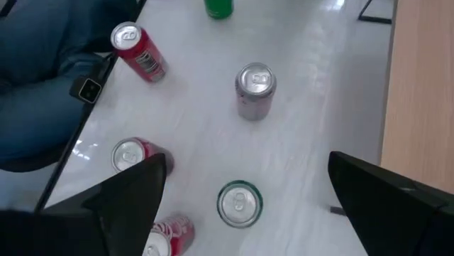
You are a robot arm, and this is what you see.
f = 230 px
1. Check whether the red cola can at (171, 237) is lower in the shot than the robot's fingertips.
Yes
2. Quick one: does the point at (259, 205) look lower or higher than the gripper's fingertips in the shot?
Lower
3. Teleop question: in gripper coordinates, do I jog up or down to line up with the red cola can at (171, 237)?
down
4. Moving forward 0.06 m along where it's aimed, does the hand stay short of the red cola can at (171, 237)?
Yes
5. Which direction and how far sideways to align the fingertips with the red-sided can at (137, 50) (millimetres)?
left: 165
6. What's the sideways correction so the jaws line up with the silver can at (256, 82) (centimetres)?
right: 3.6
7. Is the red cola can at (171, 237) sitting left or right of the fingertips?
left
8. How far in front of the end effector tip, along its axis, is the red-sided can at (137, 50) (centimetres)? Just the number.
32.6
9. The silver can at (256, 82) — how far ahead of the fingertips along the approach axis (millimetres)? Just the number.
258
